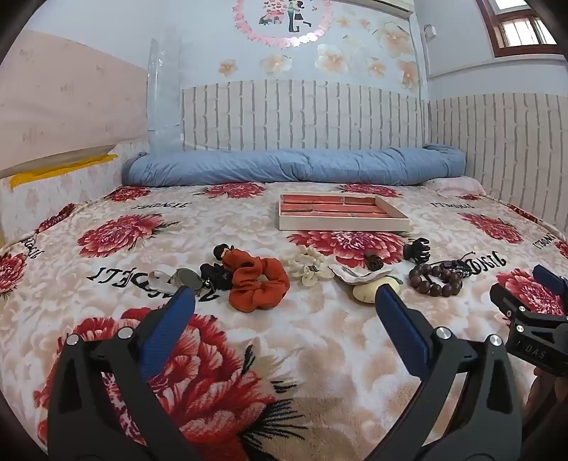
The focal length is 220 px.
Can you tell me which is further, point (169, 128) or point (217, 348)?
point (169, 128)

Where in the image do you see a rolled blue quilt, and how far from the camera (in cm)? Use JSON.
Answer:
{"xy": [295, 165], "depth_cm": 100.7}

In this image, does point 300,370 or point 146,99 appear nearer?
point 300,370

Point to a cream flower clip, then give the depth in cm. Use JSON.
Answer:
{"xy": [309, 268], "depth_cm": 32.2}

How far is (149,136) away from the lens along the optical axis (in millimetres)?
1205

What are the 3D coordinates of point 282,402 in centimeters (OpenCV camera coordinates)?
(-0.1, 14.5, 13.8)

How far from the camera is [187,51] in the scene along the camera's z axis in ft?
3.500

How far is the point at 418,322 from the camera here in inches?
2.85

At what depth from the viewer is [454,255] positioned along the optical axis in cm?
36.0

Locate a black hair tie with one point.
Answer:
(215, 275)

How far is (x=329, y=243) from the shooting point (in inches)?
17.30

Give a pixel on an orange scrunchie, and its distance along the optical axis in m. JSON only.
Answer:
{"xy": [257, 284], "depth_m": 0.263}

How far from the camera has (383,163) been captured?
102.3 cm

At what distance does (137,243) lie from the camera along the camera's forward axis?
40.4 centimetres

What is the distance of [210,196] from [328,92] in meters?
1.072

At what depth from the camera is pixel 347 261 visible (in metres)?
0.372

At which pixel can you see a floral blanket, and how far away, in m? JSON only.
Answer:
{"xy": [284, 355], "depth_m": 0.192}

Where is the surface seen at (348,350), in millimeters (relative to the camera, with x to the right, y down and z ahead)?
(66, 127, 192)

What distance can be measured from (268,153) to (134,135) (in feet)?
2.812

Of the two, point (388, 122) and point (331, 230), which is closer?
point (331, 230)

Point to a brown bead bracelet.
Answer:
(435, 280)

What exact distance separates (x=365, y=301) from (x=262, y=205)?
485 millimetres

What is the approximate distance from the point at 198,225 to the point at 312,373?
17.66 inches
